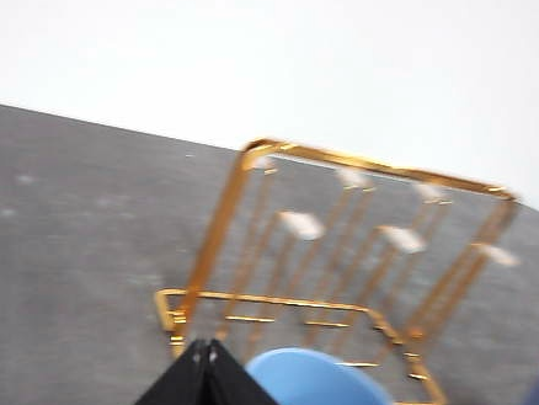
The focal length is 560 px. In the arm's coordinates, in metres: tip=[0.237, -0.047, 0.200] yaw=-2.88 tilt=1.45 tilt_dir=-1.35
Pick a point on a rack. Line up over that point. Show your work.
Rack: at (220, 227)
Spot straight below the gripper: below the picture
Gap right in the picture ≈ 0.037 m
Gap up in the picture ≈ 0.244 m
Picture right, in the arm's axes = (cos(yaw), sin(yaw)) = (cos(-2.88), sin(-2.88)) = (-0.966, -0.259)
Picture up, in the arm's axes = (-sin(yaw), cos(yaw)) = (0.259, -0.966)
Move = gap right × picture right + gap up × picture up = 0.037 × (-0.966, -0.259) + 0.244 × (0.259, -0.966) = (0.027, -0.245) m
Target = tip + move = (0.237, -0.047) + (0.027, -0.245) = (0.264, -0.292) m
Distance to move = √(0.027² + (-0.245)²) = 0.246 m
Lined up already (within 0.02 m)? 0.246 ≥ 0.02, so no
